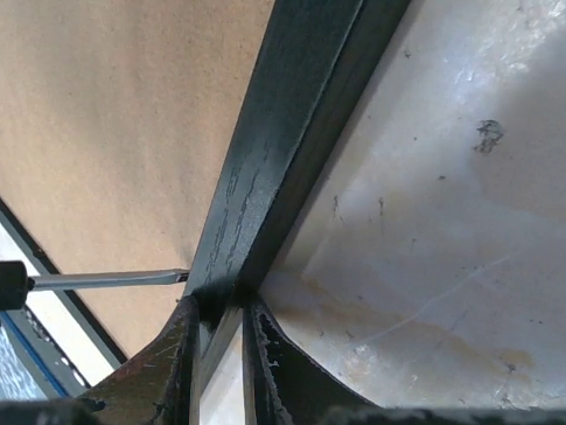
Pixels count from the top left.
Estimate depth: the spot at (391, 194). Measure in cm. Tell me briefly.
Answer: The spot at (391, 194) has a depth from the camera of 10.1 centimeters.
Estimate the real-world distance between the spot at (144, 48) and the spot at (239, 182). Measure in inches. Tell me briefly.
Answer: distance from the spot at (144, 48) to the spot at (239, 182) is roughly 1.8 inches
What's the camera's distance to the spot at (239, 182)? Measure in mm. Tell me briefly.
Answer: The distance between the lens and the spot at (239, 182) is 119 millimeters.
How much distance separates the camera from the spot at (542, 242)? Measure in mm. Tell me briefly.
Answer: From the viewpoint of this photo, the spot at (542, 242) is 85 millimeters away.
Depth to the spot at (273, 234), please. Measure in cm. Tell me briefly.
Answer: Measured from the camera, the spot at (273, 234) is 12.3 centimeters away.
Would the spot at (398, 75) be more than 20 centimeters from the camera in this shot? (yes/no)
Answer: No
